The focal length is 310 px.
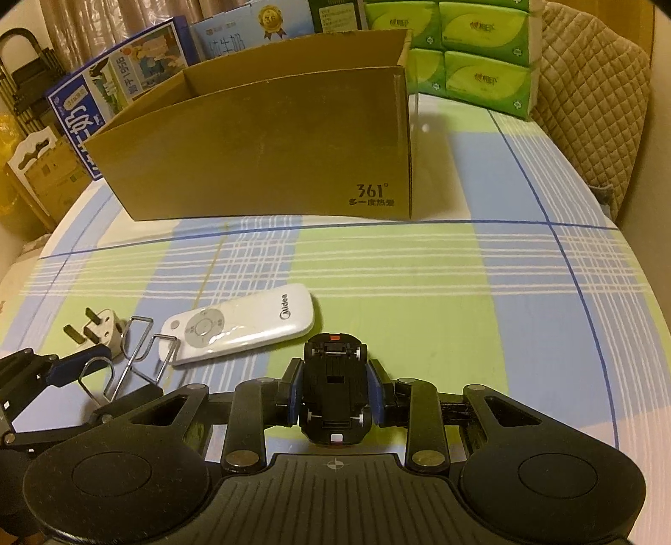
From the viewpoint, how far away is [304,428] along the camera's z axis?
111 millimetres

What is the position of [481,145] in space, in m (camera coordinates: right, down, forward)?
(0.167, -0.148, 0.317)

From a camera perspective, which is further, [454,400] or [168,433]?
[454,400]

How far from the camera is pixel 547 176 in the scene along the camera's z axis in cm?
26.9

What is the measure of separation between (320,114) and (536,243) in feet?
0.621

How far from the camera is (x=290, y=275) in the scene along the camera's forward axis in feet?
0.776

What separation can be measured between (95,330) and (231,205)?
0.169m

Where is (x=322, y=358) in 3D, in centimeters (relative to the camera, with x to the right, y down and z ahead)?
(-0.6, 3.8, 13.9)

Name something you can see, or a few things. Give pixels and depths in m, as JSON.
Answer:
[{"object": "small black toy car", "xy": [334, 396], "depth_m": 0.121}, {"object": "open cardboard box", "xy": [260, 151], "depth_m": 0.227}, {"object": "remote", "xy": [251, 324], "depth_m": 0.195}]

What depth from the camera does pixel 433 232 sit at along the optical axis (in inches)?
9.49

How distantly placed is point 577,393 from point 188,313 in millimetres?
263

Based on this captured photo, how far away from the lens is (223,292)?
0.778 ft

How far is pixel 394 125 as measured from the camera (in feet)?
0.619

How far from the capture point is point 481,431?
0.209ft

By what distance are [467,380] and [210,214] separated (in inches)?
10.73

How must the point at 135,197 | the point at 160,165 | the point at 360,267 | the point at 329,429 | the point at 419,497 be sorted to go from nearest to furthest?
the point at 419,497
the point at 329,429
the point at 360,267
the point at 160,165
the point at 135,197

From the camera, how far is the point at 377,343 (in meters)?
0.188

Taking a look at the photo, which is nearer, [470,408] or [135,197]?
[470,408]
